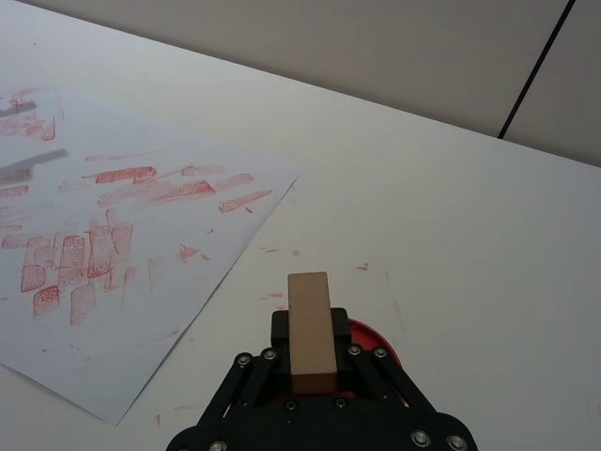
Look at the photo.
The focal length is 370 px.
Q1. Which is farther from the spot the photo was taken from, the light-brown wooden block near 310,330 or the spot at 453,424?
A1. That's the light-brown wooden block near 310,330.

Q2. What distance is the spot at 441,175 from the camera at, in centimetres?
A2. It's 30.4 centimetres away.

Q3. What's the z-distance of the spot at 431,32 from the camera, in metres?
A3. The spot at 431,32 sits about 0.325 metres away.

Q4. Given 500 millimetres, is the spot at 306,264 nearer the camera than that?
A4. yes

